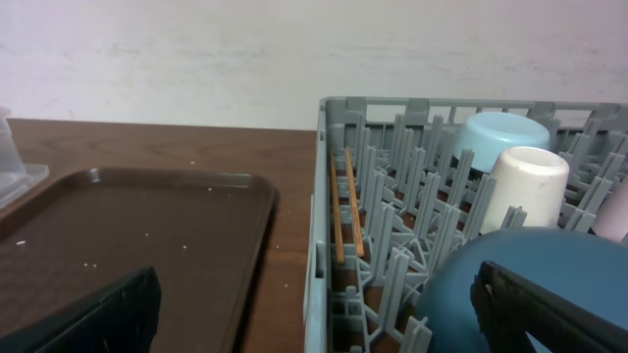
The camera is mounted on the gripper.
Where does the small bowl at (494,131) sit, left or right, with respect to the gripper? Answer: right
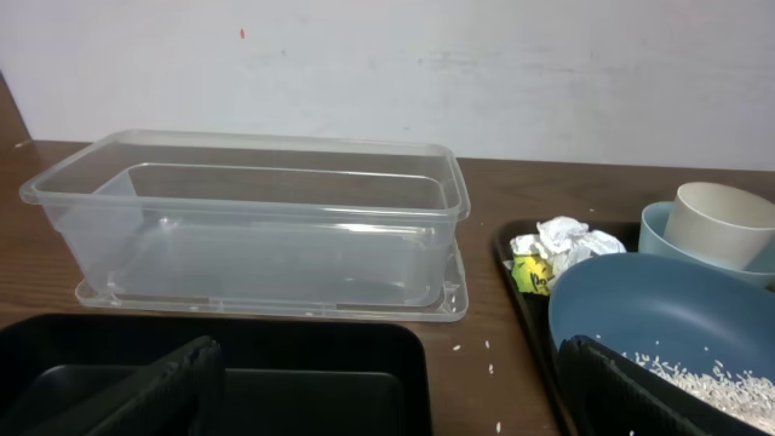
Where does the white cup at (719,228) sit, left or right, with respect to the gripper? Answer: right
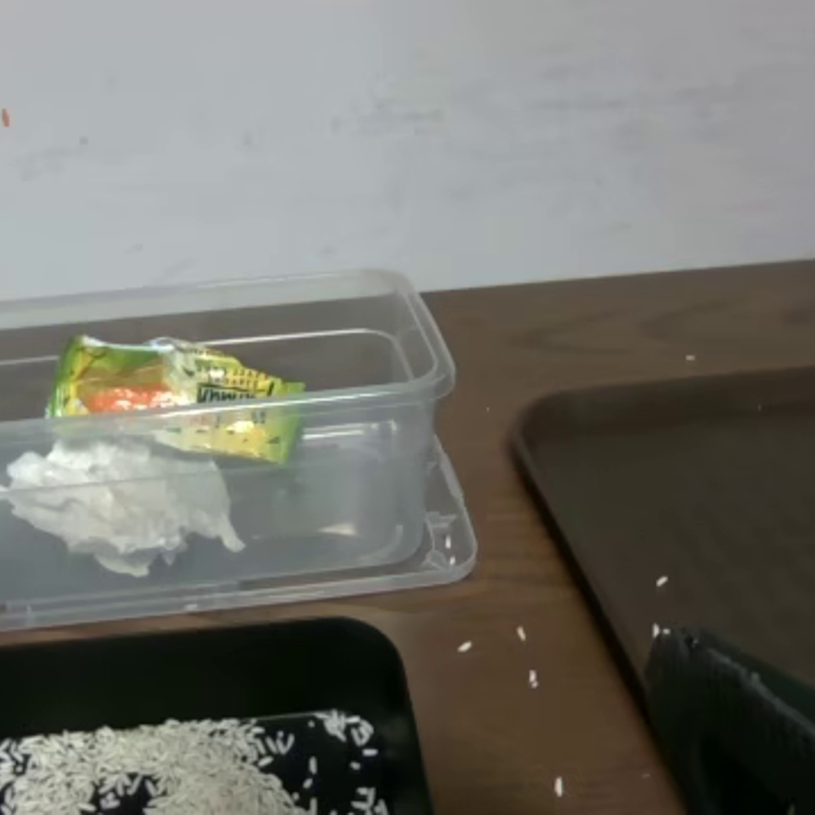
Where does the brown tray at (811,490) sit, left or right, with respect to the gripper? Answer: right
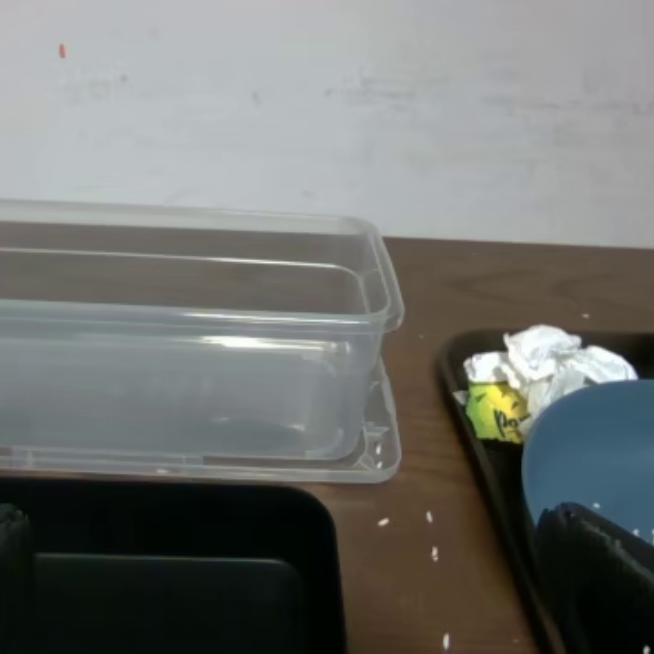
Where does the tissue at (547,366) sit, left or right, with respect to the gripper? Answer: right
